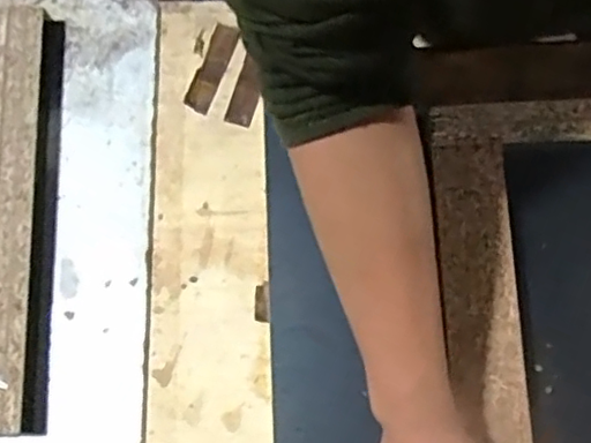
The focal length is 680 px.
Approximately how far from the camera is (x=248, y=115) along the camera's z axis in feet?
1.761

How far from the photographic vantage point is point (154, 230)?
51.3 centimetres

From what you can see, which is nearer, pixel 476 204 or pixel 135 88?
pixel 476 204

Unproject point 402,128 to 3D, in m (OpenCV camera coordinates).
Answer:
(0.056, -0.048, 0.356)

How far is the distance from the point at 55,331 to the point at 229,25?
0.269 m

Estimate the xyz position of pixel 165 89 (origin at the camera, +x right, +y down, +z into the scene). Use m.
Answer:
(-0.099, -0.101, 0.543)

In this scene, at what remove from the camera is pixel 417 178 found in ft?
1.177

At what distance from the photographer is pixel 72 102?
0.546 m

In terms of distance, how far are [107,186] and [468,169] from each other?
26.4 cm

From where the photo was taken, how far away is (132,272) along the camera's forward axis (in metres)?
0.504

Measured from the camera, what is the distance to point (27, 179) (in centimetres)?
51.0

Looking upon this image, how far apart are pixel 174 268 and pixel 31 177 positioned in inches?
4.79

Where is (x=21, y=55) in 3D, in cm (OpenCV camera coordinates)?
(-20.3, -12.2, 53.7)

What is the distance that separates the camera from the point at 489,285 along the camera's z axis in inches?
17.66

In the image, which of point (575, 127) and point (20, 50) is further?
point (20, 50)

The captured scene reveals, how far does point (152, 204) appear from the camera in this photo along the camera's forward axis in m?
0.518

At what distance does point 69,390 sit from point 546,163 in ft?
1.224

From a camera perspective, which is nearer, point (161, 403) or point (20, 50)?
point (161, 403)

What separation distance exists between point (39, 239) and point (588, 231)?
0.392m

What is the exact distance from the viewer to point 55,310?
1.625 feet

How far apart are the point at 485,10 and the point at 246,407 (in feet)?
1.166
